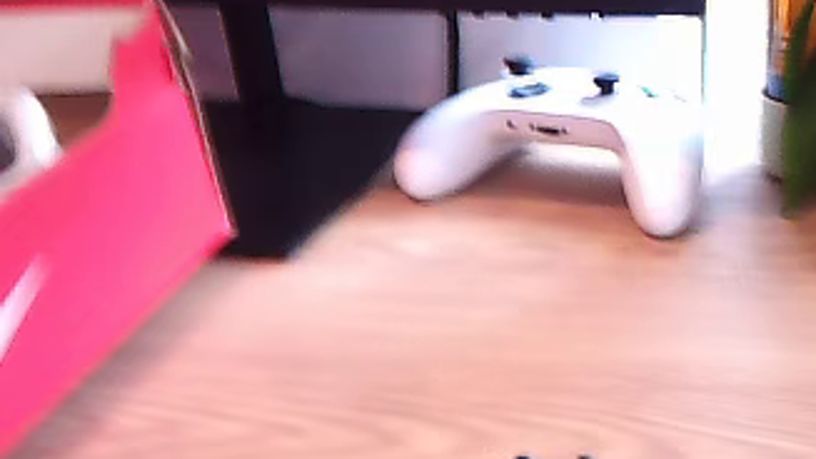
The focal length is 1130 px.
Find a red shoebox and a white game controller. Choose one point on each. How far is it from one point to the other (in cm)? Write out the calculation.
Red shoebox: pixel (61, 270), depth ≈ 40.6 cm
White game controller: pixel (482, 123), depth ≈ 55.1 cm
Gap in the image plane ≈ 15.9 cm
Depth gap = 55.1 − 40.6 = 14.5 cm
Straight-line distance = √(gap in the image plane² + depth gap²) = √(15.9² + 14.5²) = 21.5 cm
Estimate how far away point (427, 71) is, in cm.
66.2
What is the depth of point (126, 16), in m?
0.466
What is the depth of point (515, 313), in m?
0.460
